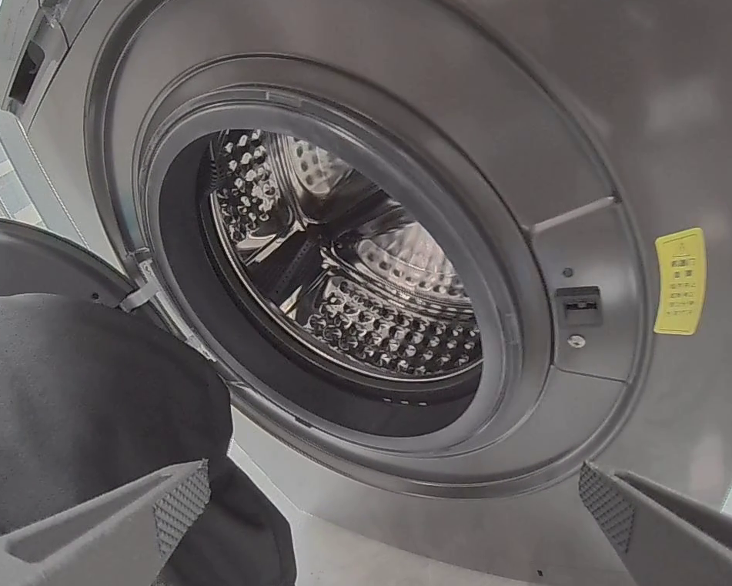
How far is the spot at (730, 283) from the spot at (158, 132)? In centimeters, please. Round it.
33 centimeters
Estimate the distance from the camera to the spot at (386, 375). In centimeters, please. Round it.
42 centimeters
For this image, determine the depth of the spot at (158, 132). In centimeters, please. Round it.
24 centimeters
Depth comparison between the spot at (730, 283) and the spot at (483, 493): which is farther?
The spot at (483, 493)
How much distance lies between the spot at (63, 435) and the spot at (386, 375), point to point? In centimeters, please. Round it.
31 centimeters
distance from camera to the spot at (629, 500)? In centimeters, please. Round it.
8 centimeters
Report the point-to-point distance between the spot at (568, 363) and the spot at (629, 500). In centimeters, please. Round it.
13 centimeters
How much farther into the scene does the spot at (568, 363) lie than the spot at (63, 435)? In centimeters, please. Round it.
5 centimeters
